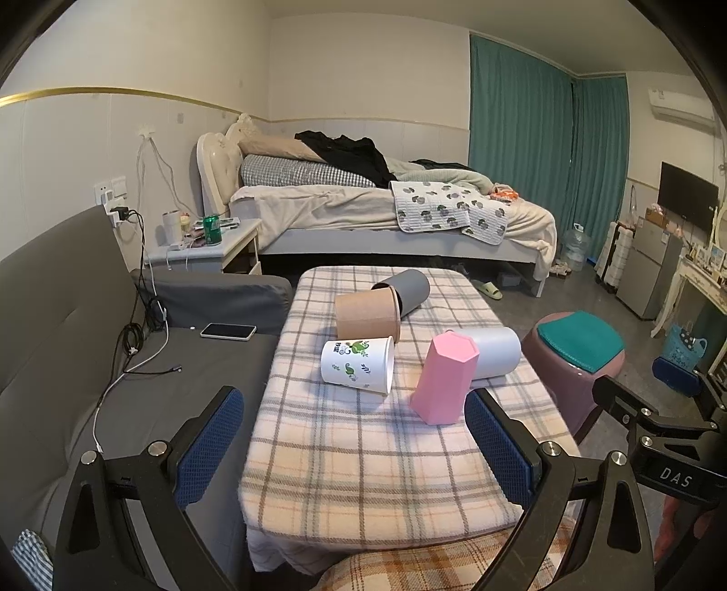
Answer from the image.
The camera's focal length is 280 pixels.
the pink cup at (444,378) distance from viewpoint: 26.8 cm
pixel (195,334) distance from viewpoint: 74.0 cm
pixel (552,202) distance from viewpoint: 267.9 cm
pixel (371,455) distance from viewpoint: 26.3 cm
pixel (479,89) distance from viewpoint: 208.2 cm
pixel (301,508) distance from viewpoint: 20.9 cm
